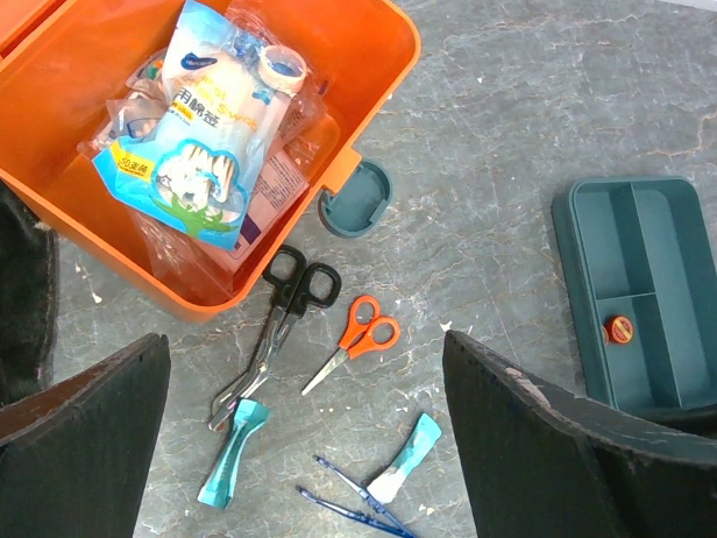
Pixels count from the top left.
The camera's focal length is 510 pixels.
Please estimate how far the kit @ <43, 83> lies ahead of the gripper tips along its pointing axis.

Close to 17 cm.

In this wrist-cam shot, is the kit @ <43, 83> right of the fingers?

No.

